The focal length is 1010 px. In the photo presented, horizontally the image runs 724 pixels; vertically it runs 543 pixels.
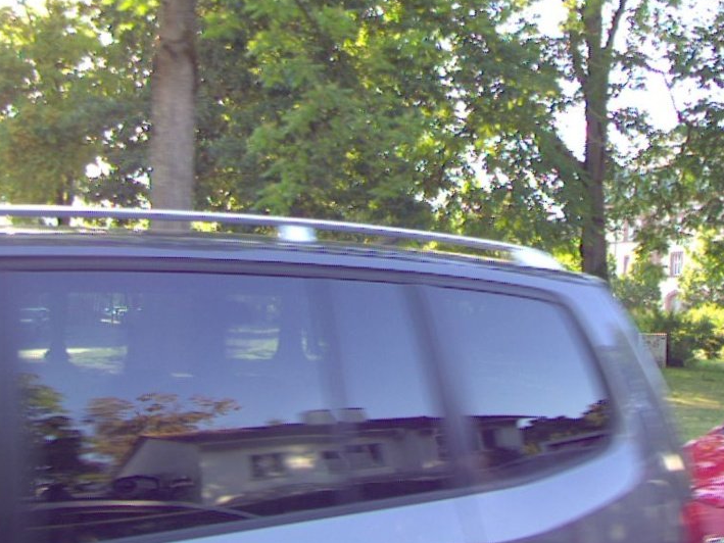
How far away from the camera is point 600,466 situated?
2.41 m

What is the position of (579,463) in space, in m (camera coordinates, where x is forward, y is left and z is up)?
(2.38, -0.51, -0.44)

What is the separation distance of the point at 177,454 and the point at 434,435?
93cm

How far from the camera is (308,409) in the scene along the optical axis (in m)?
2.13

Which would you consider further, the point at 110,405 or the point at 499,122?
the point at 499,122

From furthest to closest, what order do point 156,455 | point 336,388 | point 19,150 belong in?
point 19,150
point 156,455
point 336,388

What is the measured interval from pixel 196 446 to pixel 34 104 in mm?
22096

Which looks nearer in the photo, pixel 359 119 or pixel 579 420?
pixel 579 420

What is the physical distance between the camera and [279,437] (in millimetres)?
2134

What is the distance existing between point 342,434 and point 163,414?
0.71 metres

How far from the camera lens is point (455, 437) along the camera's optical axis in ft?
7.09

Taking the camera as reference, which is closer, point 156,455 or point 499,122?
point 156,455

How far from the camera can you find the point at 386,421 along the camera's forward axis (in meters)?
2.25

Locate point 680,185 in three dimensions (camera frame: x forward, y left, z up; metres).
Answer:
(33.81, -10.32, 2.67)

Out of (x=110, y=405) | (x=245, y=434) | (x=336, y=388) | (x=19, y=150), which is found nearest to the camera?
(x=336, y=388)

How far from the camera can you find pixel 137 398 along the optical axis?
2.86 meters

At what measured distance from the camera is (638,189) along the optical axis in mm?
35121

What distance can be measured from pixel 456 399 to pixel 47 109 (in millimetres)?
22132

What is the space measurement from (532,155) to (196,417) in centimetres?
2062

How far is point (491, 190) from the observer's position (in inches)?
812

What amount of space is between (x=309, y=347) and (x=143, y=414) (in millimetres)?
927

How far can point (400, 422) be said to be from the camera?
227cm

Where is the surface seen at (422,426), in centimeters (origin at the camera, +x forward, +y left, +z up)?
(211, -12, -31)
